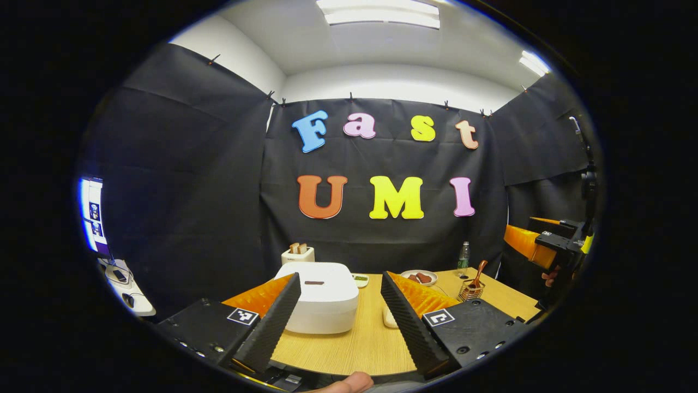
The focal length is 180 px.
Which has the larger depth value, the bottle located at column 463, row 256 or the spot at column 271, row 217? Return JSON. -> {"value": "spot at column 271, row 217"}
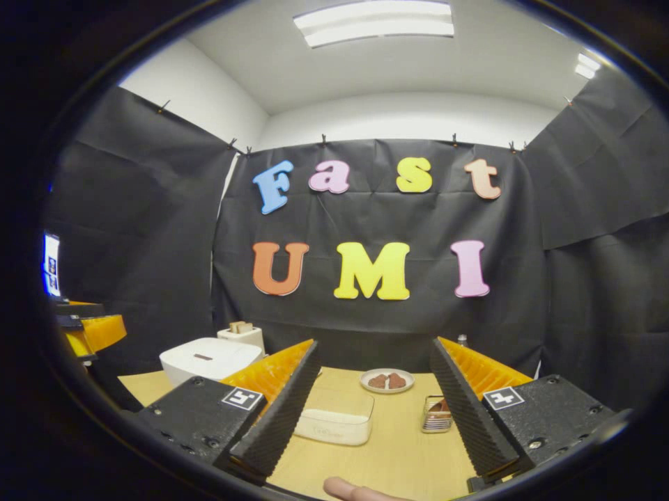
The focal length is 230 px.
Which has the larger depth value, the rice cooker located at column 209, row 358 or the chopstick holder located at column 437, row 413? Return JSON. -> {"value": "rice cooker"}
